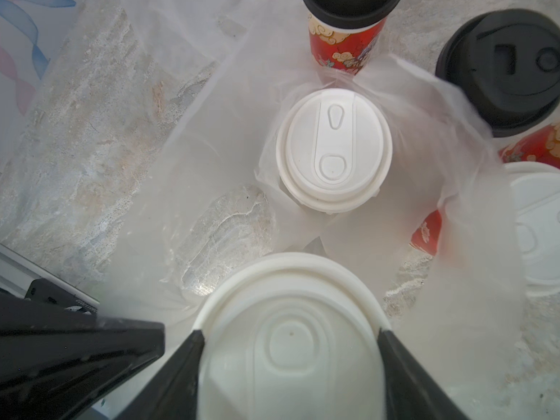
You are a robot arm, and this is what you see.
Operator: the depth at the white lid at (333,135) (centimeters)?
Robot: About 18.1cm.
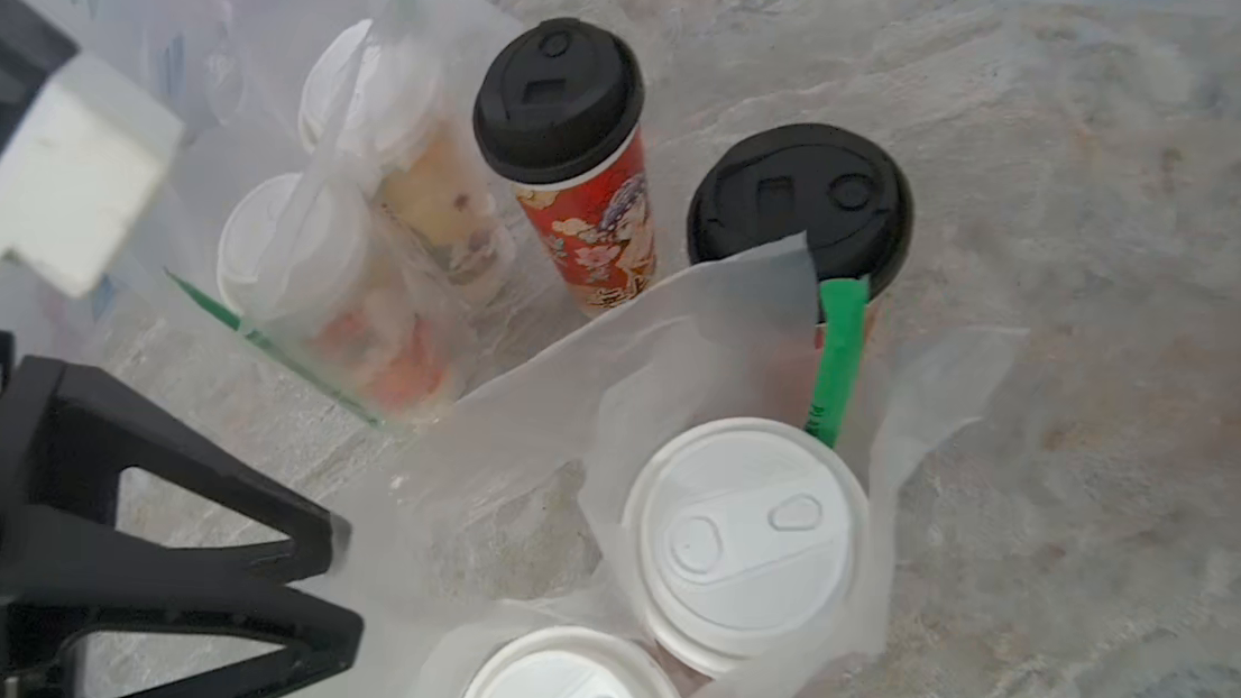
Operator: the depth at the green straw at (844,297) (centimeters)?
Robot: About 23.3cm.
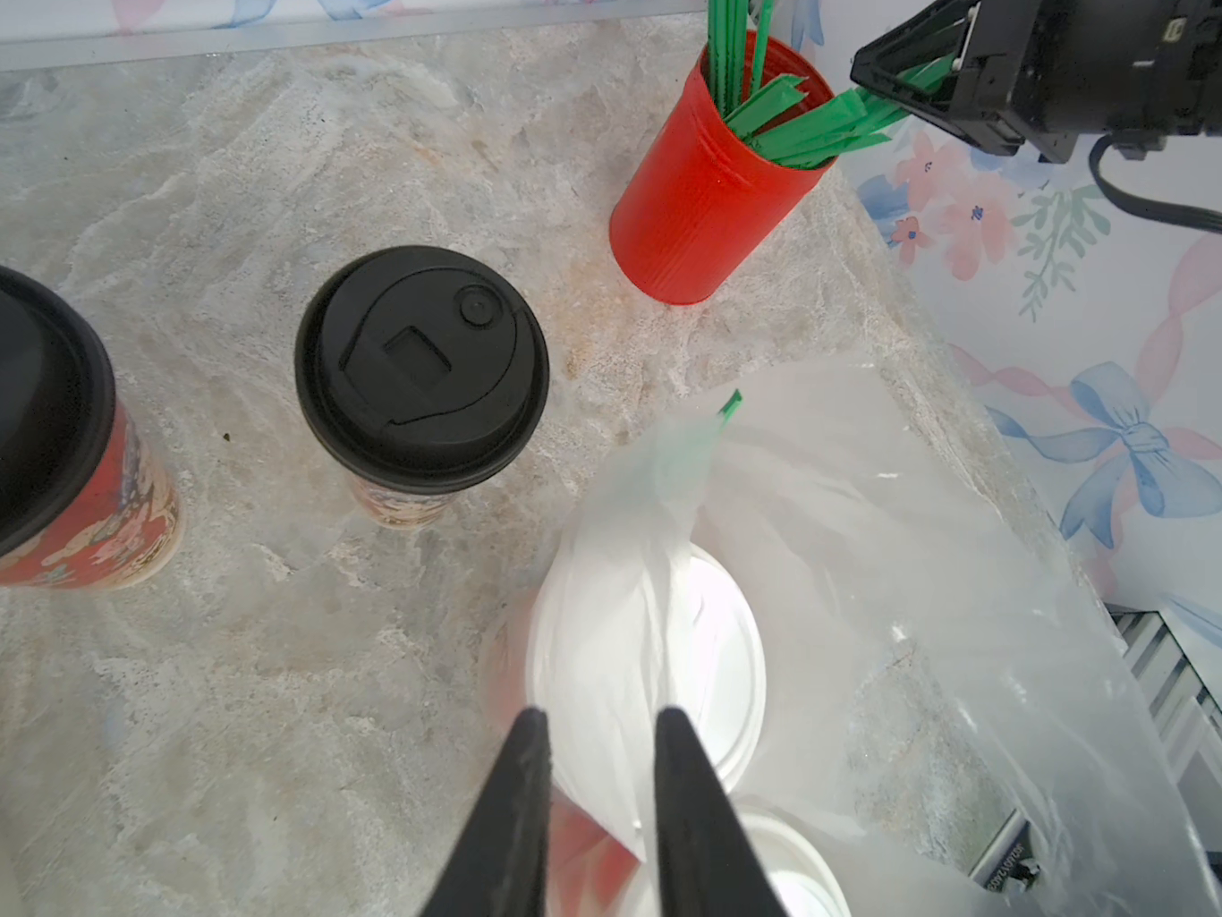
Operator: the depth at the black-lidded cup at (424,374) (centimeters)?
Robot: About 20.5cm.
